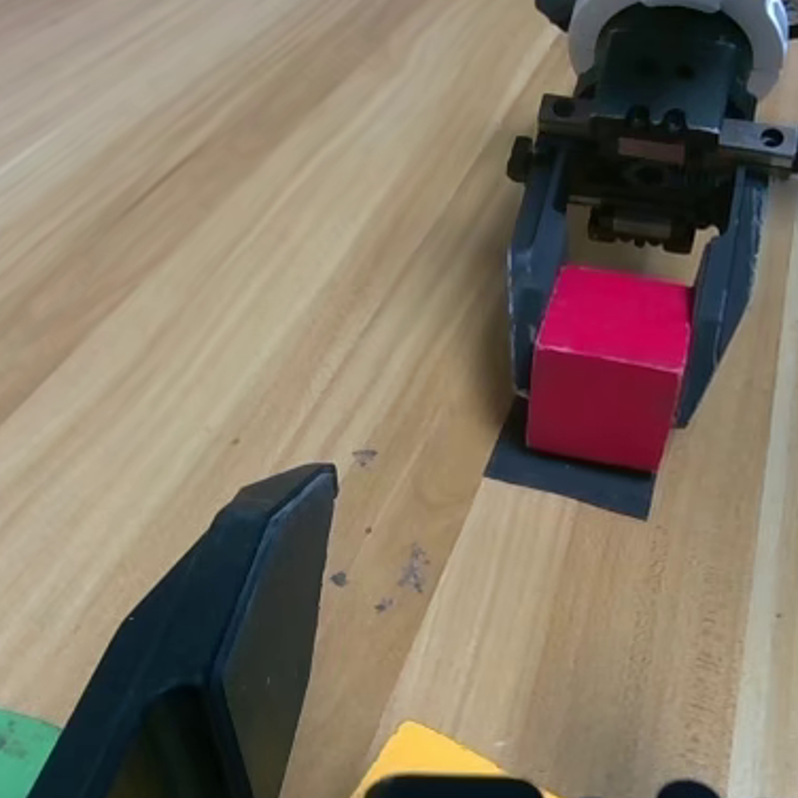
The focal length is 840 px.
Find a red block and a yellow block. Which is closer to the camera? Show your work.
Red block: at (612, 344), depth ≈ 22.5 cm
Yellow block: at (414, 752), depth ≈ 15.0 cm
Depths: 15.0 < 22.5
Closer: yellow block
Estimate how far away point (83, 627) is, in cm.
20.1
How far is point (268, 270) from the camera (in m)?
0.301
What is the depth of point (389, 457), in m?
0.247
